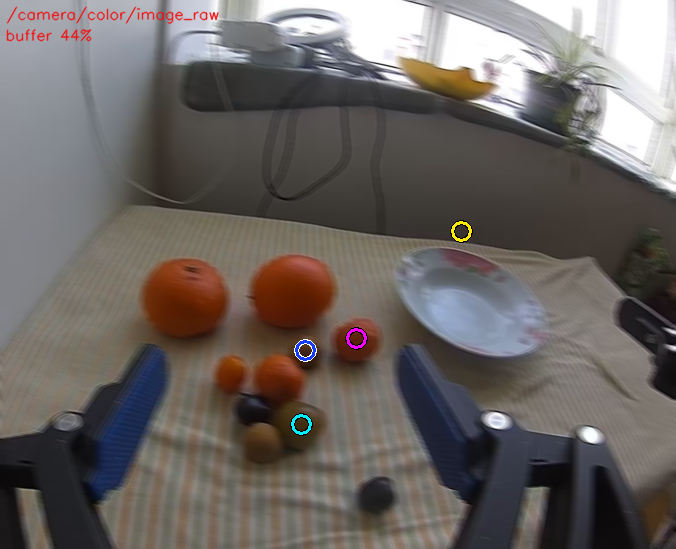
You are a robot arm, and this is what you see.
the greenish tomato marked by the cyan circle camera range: 215 millimetres
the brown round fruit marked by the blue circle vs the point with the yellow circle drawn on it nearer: the brown round fruit marked by the blue circle
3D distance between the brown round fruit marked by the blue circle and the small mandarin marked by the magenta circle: 41 millimetres
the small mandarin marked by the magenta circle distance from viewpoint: 281 millimetres
